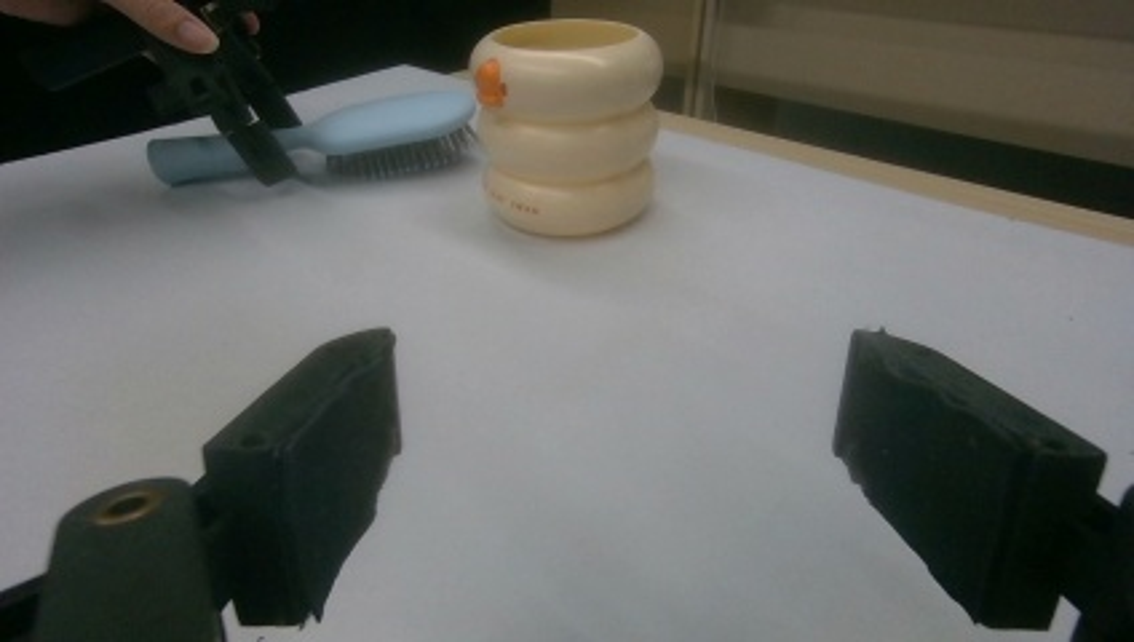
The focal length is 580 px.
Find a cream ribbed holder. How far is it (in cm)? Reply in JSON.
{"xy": [565, 73], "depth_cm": 27.7}
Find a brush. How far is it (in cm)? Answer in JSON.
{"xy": [402, 135], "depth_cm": 39.9}
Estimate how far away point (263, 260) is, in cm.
32.0
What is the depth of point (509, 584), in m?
0.173
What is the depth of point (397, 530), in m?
0.188
